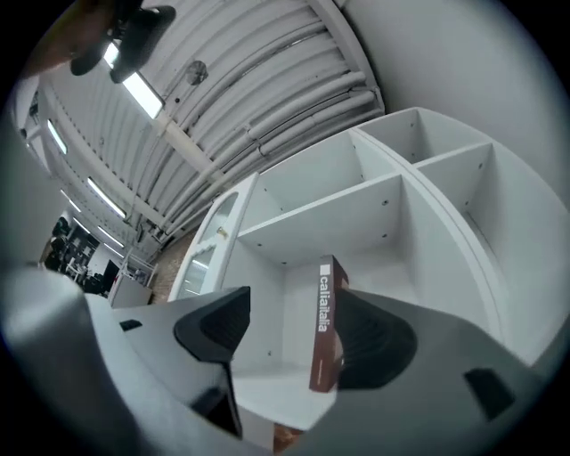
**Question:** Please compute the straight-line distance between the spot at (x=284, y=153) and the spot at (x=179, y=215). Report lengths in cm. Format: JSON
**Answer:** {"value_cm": 174.2}

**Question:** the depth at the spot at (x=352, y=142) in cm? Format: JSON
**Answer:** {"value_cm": 40.3}

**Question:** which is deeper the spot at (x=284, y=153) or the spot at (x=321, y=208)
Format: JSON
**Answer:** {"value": "spot at (x=284, y=153)"}

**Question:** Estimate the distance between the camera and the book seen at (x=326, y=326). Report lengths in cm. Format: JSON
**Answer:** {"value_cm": 18.2}

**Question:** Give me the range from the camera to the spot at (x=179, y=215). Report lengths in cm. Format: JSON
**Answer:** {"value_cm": 166.1}

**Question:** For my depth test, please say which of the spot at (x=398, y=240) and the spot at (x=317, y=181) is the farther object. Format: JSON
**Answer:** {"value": "spot at (x=317, y=181)"}

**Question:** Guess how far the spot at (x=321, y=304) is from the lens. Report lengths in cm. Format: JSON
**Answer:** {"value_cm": 20.9}

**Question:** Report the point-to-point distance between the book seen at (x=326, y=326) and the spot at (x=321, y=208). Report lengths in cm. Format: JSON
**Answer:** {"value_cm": 20.9}

